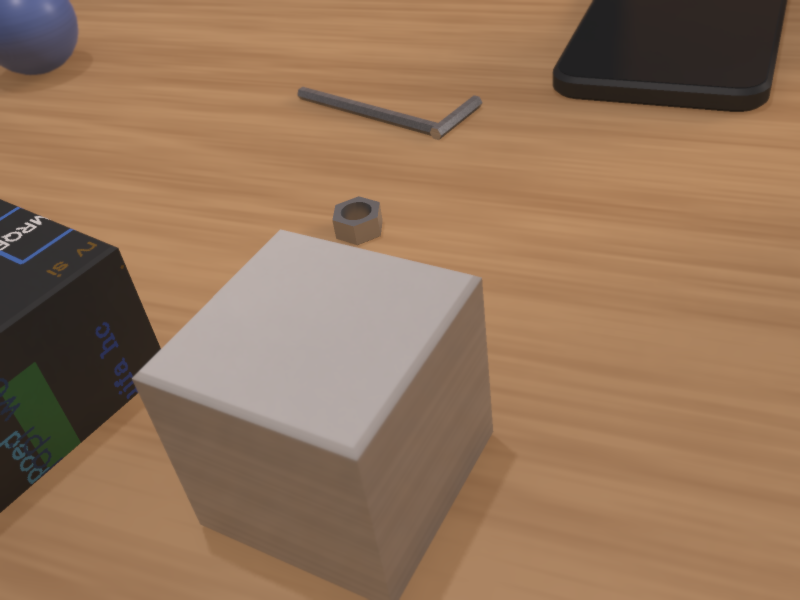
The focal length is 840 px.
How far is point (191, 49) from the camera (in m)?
0.356
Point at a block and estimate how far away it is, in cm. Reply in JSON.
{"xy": [328, 407], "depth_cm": 13.0}
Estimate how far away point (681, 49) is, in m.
0.285
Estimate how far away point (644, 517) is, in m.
0.159
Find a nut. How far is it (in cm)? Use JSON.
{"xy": [357, 220], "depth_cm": 23.3}
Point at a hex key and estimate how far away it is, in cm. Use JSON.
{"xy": [393, 115], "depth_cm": 28.3}
